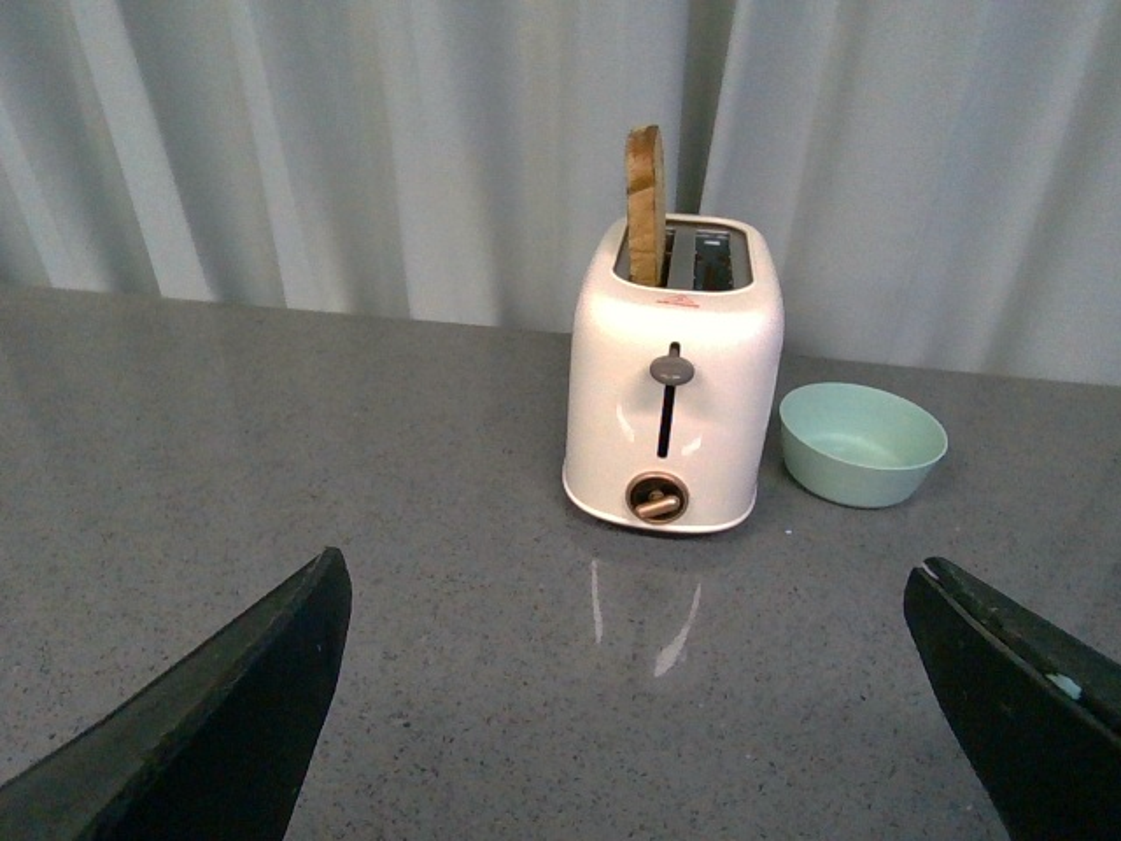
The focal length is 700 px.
Operator: Tell me how wide the toaster is.
[A] 0.19 m [B] 0.12 m
Robot: B
Operator: Tell me the distance from the viewpoint to the toaster.
[A] 0.88 m [B] 0.57 m [C] 0.24 m [D] 0.37 m
Robot: D
Operator: From the toaster at (675,360), how far is the bowl at (862,447)?
[A] 0.41 m [B] 0.28 m [C] 0.59 m
Robot: B
